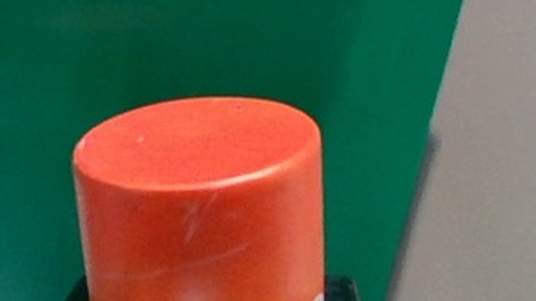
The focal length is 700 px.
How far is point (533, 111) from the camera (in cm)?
32.5
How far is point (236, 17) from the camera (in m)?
0.193
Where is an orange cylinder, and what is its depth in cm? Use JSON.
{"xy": [201, 189], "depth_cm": 11.4}
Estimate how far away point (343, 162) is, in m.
0.213
